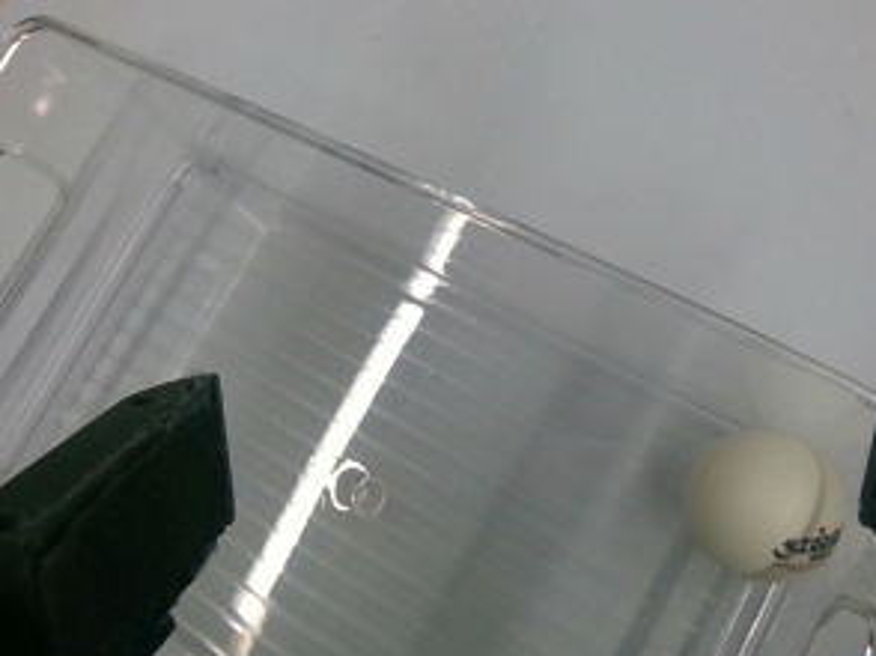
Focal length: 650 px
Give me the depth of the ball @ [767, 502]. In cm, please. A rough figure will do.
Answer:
The camera is 16 centimeters from the ball @ [767, 502].
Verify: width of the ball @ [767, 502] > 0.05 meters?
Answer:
No.
